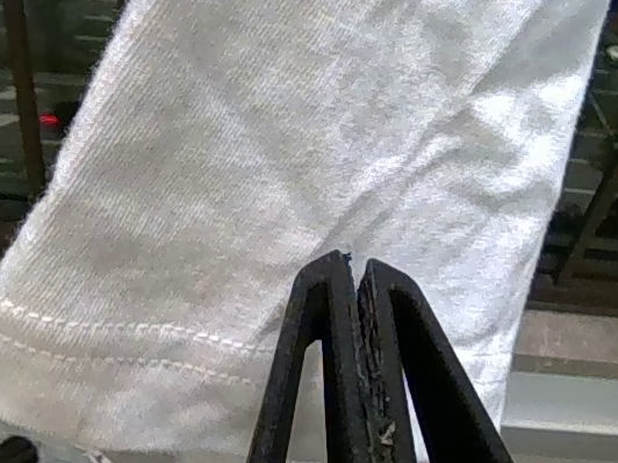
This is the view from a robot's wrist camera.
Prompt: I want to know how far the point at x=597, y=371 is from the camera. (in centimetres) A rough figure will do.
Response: 109 centimetres

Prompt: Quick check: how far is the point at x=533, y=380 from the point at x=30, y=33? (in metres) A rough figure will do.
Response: 0.86 metres

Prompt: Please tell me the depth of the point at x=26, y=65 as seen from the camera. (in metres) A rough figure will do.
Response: 0.91 metres

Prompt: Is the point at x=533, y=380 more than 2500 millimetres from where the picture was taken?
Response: no

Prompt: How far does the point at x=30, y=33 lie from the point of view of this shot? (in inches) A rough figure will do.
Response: 35 inches

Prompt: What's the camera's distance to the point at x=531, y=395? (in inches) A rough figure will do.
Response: 46 inches

